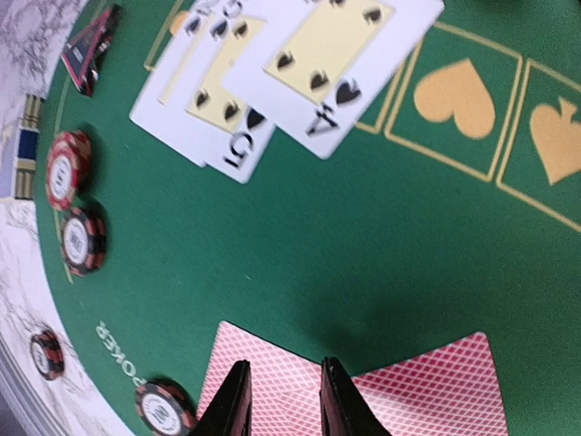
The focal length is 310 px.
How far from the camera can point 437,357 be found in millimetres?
99

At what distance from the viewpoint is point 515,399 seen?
85mm

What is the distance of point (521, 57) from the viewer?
88 millimetres

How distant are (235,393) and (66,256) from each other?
0.497ft

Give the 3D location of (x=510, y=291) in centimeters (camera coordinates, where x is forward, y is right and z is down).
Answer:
(9.0, 8.2, 2.7)

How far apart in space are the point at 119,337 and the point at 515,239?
0.200 meters

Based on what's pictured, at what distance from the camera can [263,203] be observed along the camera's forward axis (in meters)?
0.125

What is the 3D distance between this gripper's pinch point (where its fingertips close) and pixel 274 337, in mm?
29

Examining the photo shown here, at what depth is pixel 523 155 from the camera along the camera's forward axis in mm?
89

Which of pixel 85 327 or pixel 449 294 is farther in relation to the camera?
pixel 85 327

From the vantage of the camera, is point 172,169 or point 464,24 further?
point 172,169

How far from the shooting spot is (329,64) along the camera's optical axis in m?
0.116

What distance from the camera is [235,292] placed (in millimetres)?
128

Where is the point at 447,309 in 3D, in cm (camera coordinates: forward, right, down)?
(9.9, 5.9, 3.3)

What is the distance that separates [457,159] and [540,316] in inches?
2.67

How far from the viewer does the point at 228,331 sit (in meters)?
0.129

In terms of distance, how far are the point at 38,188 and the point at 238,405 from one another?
234 mm

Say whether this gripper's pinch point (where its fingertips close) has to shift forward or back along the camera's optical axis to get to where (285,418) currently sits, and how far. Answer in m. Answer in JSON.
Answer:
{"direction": "forward", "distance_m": 0.025}

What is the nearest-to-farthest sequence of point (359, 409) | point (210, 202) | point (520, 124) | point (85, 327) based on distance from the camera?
point (359, 409), point (520, 124), point (210, 202), point (85, 327)

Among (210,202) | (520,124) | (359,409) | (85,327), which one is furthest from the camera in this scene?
(85,327)

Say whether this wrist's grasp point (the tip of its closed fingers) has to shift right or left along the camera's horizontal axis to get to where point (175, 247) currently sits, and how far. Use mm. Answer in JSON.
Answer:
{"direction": "left", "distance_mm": 51}

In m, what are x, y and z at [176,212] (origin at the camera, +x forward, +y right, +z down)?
(0.141, -0.050, -0.002)

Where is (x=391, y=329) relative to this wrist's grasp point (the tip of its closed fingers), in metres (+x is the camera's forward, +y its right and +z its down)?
(0.012, 0.039, -0.010)

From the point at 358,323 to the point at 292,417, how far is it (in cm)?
5.4

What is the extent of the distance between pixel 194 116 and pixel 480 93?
12.3 centimetres

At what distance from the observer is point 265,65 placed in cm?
12.6
